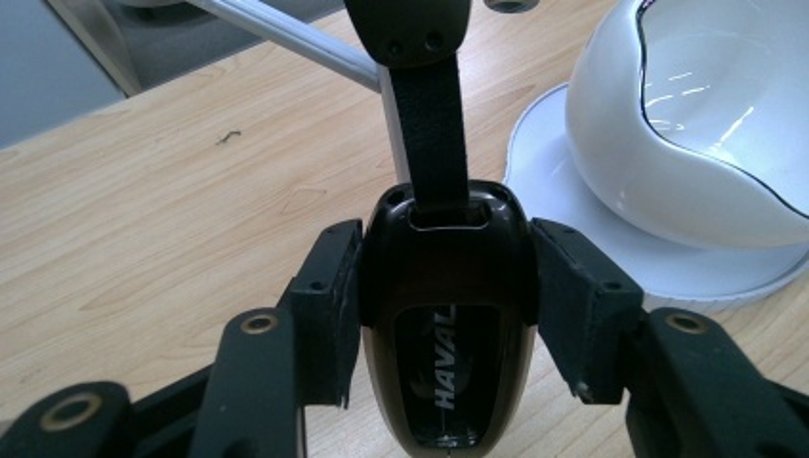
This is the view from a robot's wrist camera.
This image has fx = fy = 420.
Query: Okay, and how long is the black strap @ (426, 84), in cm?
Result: Around 3.0 centimetres.
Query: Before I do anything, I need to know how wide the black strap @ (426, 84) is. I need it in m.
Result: Around 0.012 metres.
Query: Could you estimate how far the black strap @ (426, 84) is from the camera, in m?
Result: Around 0.076 metres.
